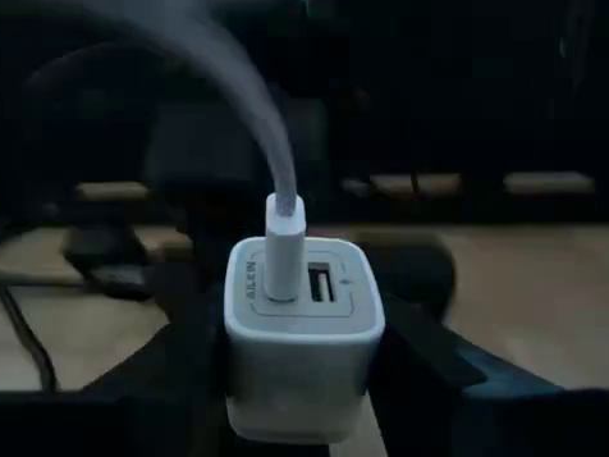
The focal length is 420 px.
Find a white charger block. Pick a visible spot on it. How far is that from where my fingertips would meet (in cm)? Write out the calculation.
Where the fingertips would meet: pixel (288, 302), depth ≈ 11.0 cm
White charger block: pixel (305, 341), depth ≈ 7.9 cm
Ahead = object depth − fingertip depth = 7.9 − 11.0 = -3.1 cm
Right of the fingertips ≈ 0.0 cm
Down from the fingertips ≈ 0.2 cm
Total distance = √(ahead² + right² + down²) = √((-3.1)² + 0.0² + 0.2²) = 3.1 cm
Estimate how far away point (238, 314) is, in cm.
8.2
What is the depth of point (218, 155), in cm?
14.8
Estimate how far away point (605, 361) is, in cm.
27.7
